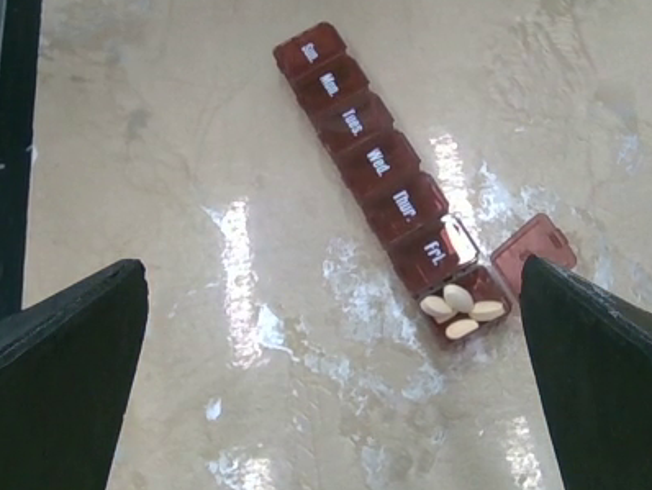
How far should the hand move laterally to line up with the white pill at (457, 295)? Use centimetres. 5.8 centimetres right
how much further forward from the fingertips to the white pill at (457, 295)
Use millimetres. about 76 millimetres
